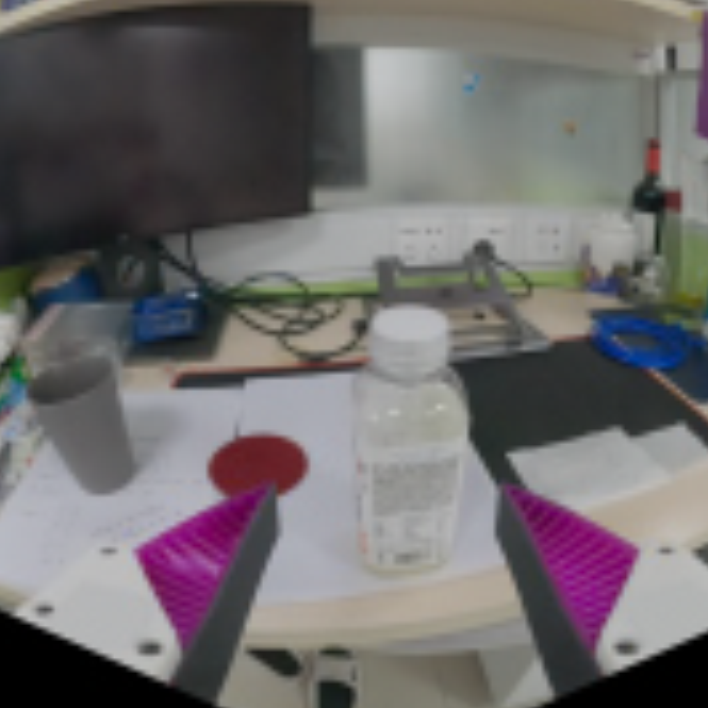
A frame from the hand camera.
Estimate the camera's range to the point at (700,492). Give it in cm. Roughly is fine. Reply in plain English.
Looks like 31 cm.

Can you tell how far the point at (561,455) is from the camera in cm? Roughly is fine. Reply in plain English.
Looks like 39 cm.

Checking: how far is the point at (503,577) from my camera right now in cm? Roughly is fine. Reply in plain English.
Its depth is about 28 cm.

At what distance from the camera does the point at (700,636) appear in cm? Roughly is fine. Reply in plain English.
Close to 5 cm.

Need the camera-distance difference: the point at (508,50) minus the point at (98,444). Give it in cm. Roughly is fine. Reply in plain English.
29 cm, approximately.

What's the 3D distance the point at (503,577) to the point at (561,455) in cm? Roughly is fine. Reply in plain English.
My estimate is 15 cm.

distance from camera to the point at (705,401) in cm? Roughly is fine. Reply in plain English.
It's 43 cm away.

